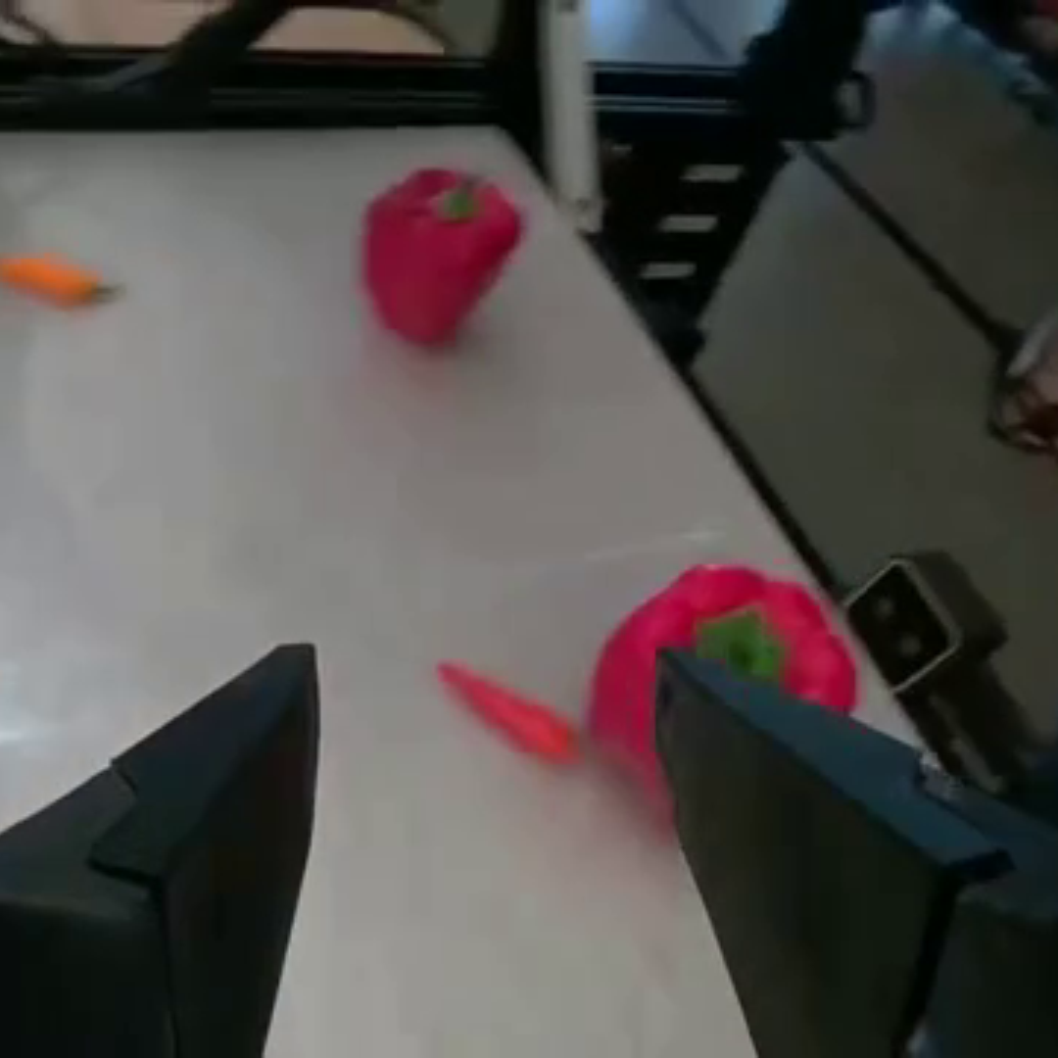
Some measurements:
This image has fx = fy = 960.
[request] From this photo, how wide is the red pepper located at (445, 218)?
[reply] 65 mm
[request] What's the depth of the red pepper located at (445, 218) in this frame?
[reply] 428 mm
